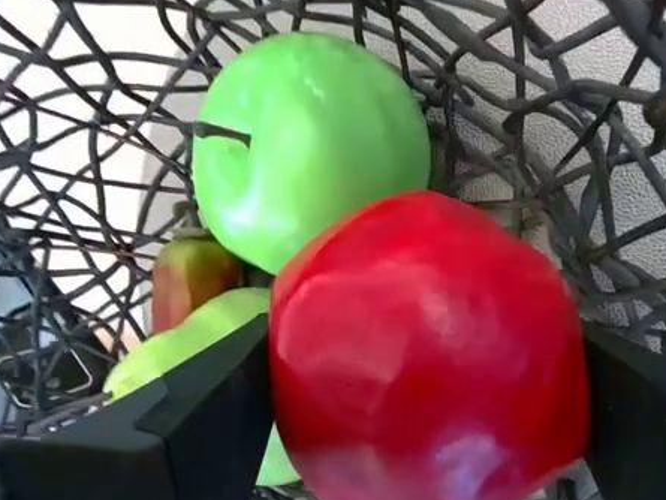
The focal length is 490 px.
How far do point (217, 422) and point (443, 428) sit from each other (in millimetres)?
35

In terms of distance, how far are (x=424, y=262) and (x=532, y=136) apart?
0.12 metres

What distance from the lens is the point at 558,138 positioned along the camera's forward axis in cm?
16.5

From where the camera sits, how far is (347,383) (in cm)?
7.9

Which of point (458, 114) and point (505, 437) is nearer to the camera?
point (505, 437)

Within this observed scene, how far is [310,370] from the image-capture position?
82 mm

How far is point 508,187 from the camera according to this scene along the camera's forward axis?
172mm

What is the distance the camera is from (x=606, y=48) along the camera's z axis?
0.511 feet

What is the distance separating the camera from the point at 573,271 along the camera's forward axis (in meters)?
0.15

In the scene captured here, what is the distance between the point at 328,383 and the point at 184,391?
23mm

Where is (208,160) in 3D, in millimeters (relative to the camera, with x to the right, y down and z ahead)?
(-36, -26, 144)

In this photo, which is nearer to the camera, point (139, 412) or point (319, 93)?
point (139, 412)

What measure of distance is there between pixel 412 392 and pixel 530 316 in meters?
0.02

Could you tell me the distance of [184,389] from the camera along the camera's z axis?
70 millimetres

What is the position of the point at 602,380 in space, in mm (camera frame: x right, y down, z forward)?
(48, 23, 81)

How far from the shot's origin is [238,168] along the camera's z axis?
0.456 feet

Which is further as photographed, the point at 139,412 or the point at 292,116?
the point at 292,116

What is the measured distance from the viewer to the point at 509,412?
0.08 m

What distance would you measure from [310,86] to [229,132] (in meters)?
0.03

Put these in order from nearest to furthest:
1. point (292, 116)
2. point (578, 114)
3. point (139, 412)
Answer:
point (139, 412), point (292, 116), point (578, 114)

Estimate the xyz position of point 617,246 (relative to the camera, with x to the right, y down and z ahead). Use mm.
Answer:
(89, -1, 144)

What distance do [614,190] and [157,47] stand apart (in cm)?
25.5

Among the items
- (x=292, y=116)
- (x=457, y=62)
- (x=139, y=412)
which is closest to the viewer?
(x=139, y=412)
